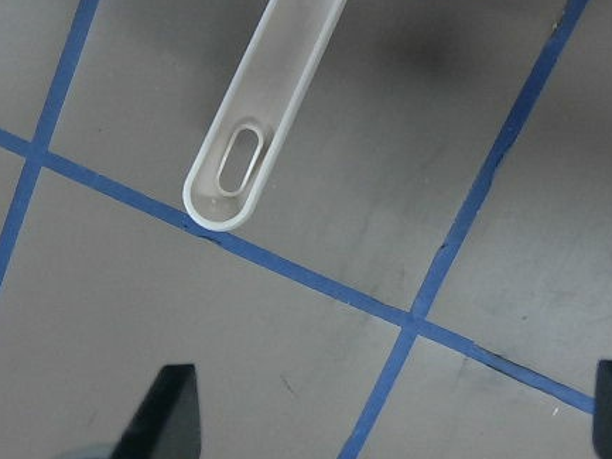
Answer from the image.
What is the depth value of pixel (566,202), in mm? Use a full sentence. The distance between the lens and pixel (566,202) is 360 millimetres.
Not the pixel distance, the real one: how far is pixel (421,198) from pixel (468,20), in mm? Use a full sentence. The distance separating pixel (421,198) and pixel (468,20) is roughly 99 millimetres.
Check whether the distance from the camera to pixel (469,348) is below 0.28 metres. No
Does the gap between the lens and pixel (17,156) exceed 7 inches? Yes
